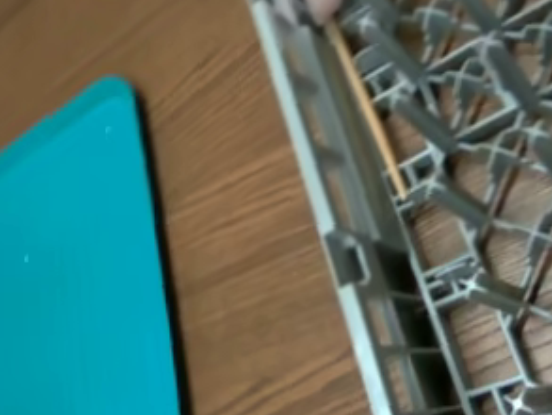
The distance from the camera to point (276, 178) exceeds that to point (524, 283) by 132 mm.
Point (400, 146) has a depth from the camera of 404 mm.
Point (170, 12) lies at roughly 595 mm from the camera.
The range offset of point (57, 25) beyond point (276, 219) is 251 mm.
Along the camera's viewing axis, point (12, 263) is 647 mm out.
Between point (12, 263) and point (524, 283), the distance is 518 mm.
The actual distance between point (276, 219) and point (276, 178) is close to 33 mm.
